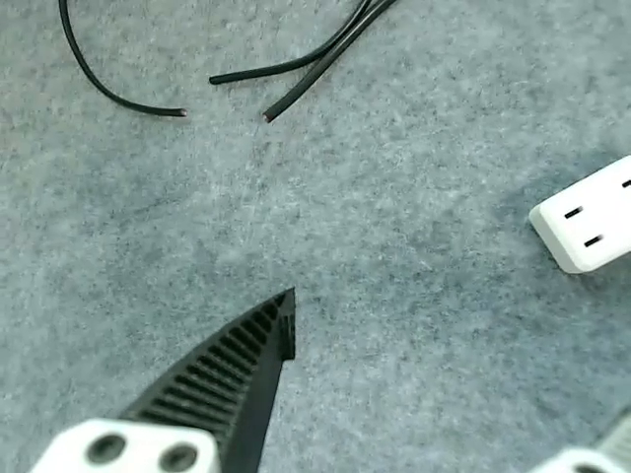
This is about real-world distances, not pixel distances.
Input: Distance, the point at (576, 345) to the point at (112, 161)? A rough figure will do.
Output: ~238 millimeters
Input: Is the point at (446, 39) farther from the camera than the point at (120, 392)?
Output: no
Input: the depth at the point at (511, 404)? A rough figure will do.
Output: ~177 millimeters
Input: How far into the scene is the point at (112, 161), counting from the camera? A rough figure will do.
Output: ~244 millimeters
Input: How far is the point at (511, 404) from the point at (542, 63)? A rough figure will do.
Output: ~139 millimeters
